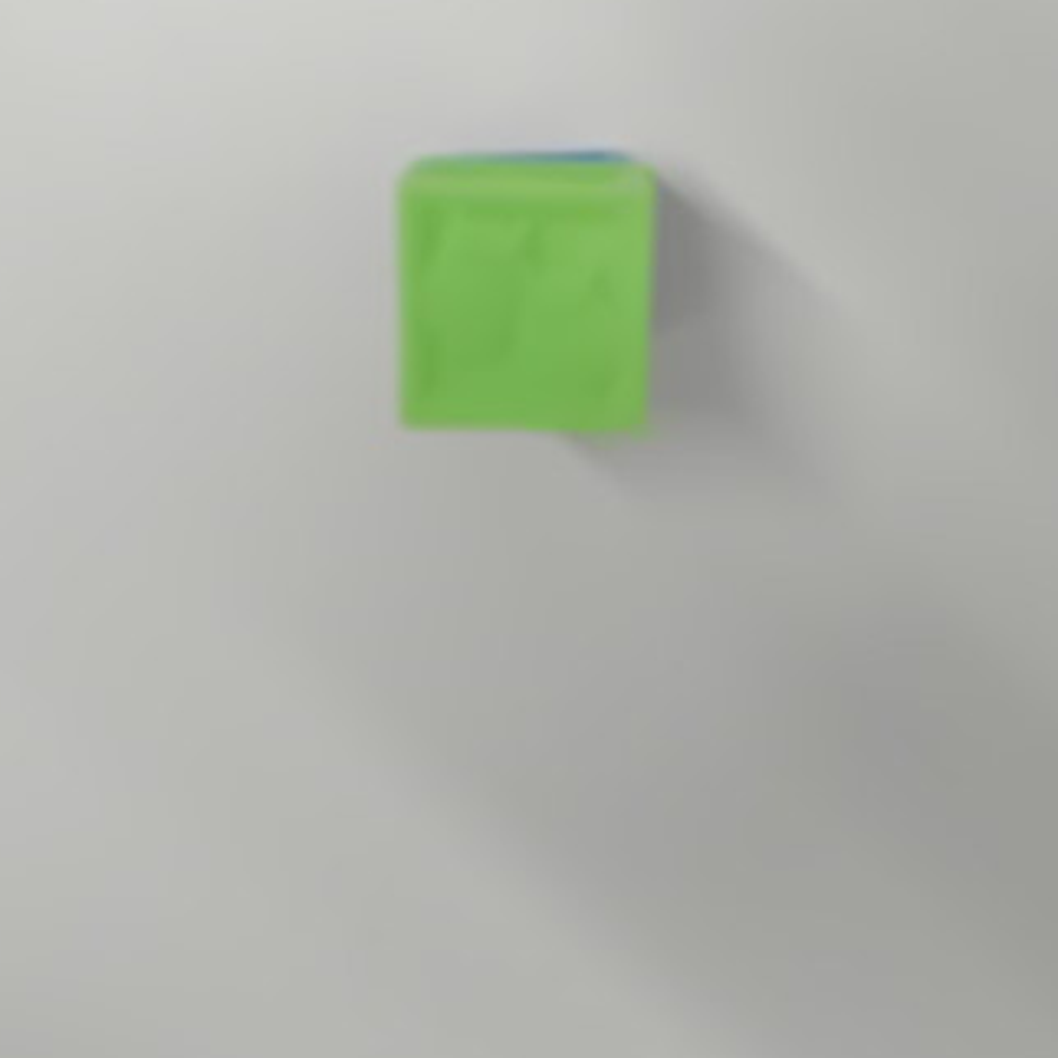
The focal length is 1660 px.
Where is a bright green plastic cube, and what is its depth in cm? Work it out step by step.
Location: (520, 248)
Edges: (402, 295), (648, 295)
Size in the image = 648 − 402 = 246 px
Real size ≈ 5.3 cm
Depth = focal length × real size / size in the image = 1660 × 5.3 / 246 = 35.8 cm
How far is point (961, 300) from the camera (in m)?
0.462
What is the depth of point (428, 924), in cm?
51.4
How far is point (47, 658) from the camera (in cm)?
48.9
